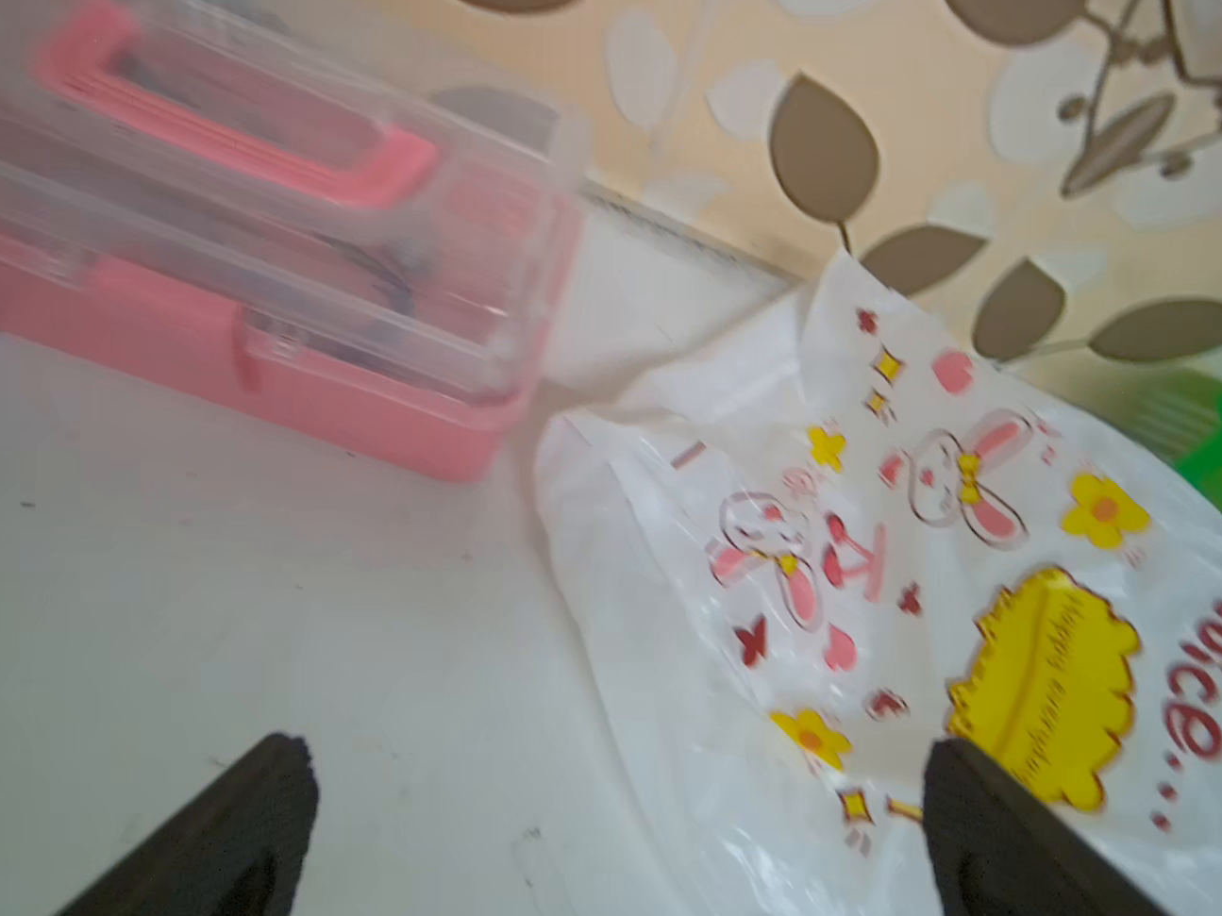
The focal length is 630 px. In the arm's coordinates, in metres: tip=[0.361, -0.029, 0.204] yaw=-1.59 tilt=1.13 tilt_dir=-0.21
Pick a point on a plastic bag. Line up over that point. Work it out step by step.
Plastic bag: pixel (865, 552)
Where the gripper would land: (437, 845)
Offset right in the picture ≈ 0.239 m
Offset up in the picture ≈ 0.149 m
Picture right, in the arm's axes = (cos(yaw), sin(yaw)) = (cos(-1.59), sin(-1.59)) = (-0.019, -1.000)
Picture up, in the arm's axes = (-sin(yaw), cos(yaw)) = (1.000, -0.019)
Move = offset right × picture right + offset up × picture up = 0.239 × (-0.019, -1.000) + 0.149 × (1.000, -0.019) = (0.144, -0.242) m
Target = tip + move = (0.361, -0.029) + (0.144, -0.242) = (0.505, -0.271) m
Distance to move = √(0.144² + (-0.242)²) = 0.282 m
Lined up to begin with (within 0.02 m)? 0.282 ≥ 0.02, so no
